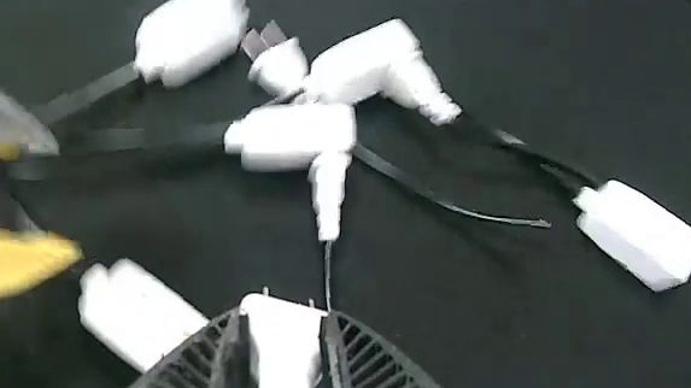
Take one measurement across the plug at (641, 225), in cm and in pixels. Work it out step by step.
Physical size ~ 3.6 cm
Edges: (615, 258), (658, 205)
Size in pixels = sqrt((658 - 615)**2 + (258 - 205)**2) = 68 px
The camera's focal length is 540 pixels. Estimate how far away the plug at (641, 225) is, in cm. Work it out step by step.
Depth = focal length * physical size / size in pixels = 540 * 3.6 / 68 = 28.6 cm
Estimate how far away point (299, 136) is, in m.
0.263
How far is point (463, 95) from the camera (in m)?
0.298
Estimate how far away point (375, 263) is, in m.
0.265
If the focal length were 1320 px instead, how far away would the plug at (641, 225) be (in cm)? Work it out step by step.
Depth = focal length * physical size / size in pixels = 1320 * 3.6 / 68 = 69.9 cm
